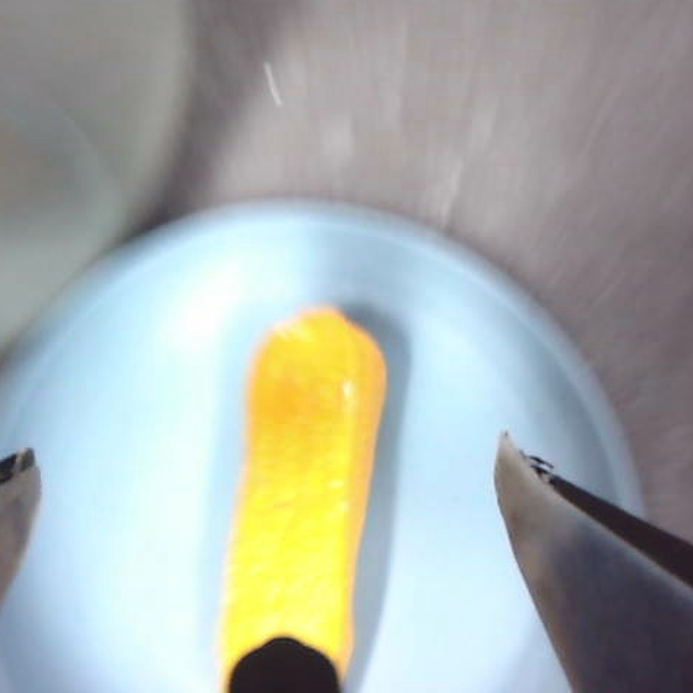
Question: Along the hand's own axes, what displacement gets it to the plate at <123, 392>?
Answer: 0.053 m to the left, 0.030 m down, 0.097 m forward.

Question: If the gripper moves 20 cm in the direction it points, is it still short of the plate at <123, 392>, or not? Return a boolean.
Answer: False

